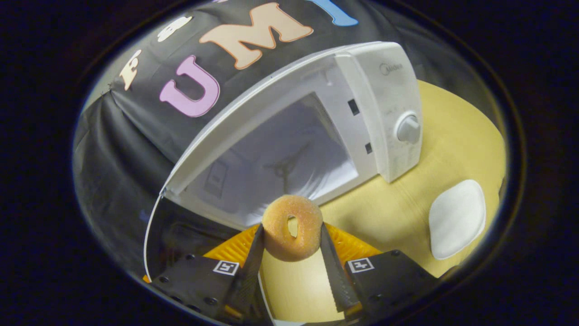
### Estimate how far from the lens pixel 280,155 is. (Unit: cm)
around 37.7 cm

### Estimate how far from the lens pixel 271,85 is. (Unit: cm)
around 11.8 cm

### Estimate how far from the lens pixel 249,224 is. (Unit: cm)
around 30.2 cm

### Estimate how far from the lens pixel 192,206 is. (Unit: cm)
around 22.3 cm

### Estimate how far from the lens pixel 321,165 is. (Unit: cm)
around 29.4 cm

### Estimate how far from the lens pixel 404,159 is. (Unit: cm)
around 18.0 cm

